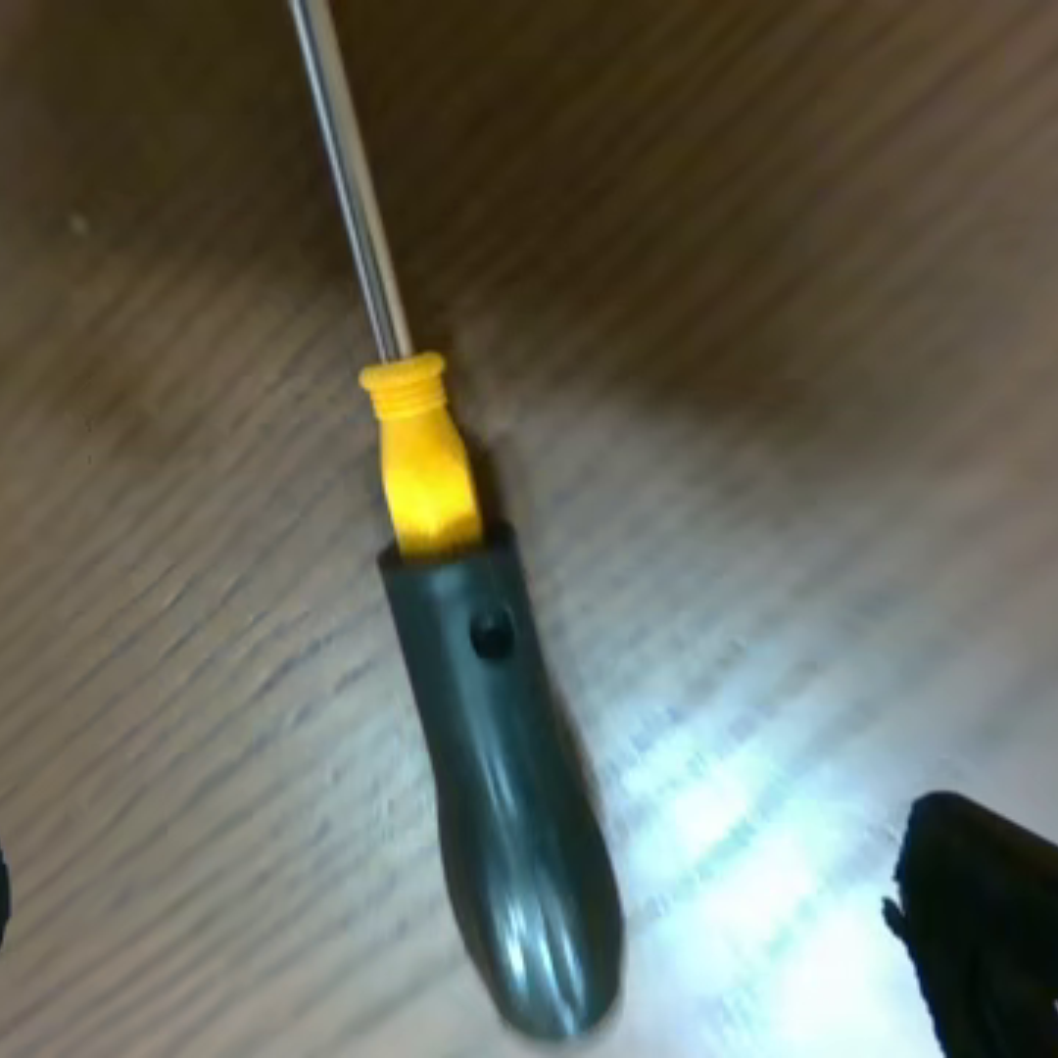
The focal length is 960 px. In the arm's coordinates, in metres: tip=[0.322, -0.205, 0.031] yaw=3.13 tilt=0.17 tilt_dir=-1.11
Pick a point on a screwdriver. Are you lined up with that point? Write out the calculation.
Screwdriver: at (521, 839)
Spot straight below the gripper: (449, 744)
Offset right in the image ≈ 0.009 m
Offset up in the image ≈ -0.013 m
Image right, in the arm's axes = (cos(yaw), sin(yaw)) = (cos(3.13), sin(3.13)) = (-1.000, 0.012)
Image up, in the arm's axes = (-sin(yaw), cos(yaw)) = (-0.012, -1.000)
Move = offset right × image right + offset up × image up = 0.009 × (-1.000, 0.012) + (-0.013) × (-0.012, -1.000) = (-0.009, 0.013) m
Target = tip + move = (0.322, -0.205) + (-0.009, 0.013) = (0.313, -0.192) m
Length of the move = √((-0.009)² + 0.013²) = 0.016 m
Lined up (within 0.02 m)? 0.016 < 0.02, so yes
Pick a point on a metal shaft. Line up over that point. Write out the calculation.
Metal shaft: at (318, 77)
Spot straight below the gripper: (449, 744)
Offset right in the image ≈ -0.017 m
Offset up in the image ≈ 0.080 m
Image right, in the arm's axes = (cos(yaw), sin(yaw)) = (cos(3.13), sin(3.13)) = (-1.000, 0.012)
Image up, in the arm's axes = (-sin(yaw), cos(yaw)) = (-0.012, -1.000)
Move = offset right × image right + offset up × image up = -0.017 × (-1.000, 0.012) + 0.080 × (-0.012, -1.000) = (0.016, -0.080) m
Target = tip + move = (0.322, -0.205) + (0.016, -0.080) = (0.338, -0.285) m
Length of the move = √(0.016² + (-0.080)²) = 0.082 m
Already lined up (within 0.02 m)? 0.082 ≥ 0.02, so no
